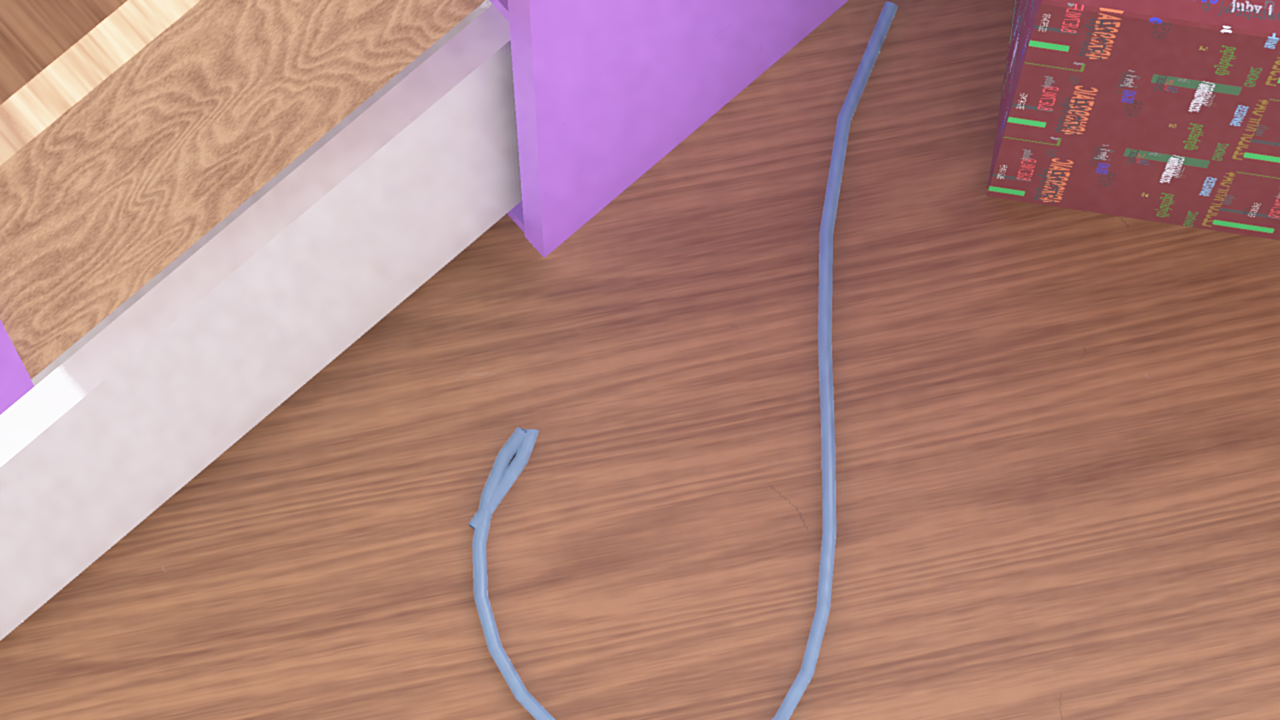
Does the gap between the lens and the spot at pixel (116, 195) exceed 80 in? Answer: No.
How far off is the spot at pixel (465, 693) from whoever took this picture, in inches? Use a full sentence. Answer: From the viewpoint of this photo, the spot at pixel (465, 693) is 43.4 in away.
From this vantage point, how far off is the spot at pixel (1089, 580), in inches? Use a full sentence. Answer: The range from the camera to the spot at pixel (1089, 580) is 43.7 in.
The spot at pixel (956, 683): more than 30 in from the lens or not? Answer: Yes.
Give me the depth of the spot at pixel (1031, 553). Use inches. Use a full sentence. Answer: The spot at pixel (1031, 553) lies at roughly 43.7 in from the camera.
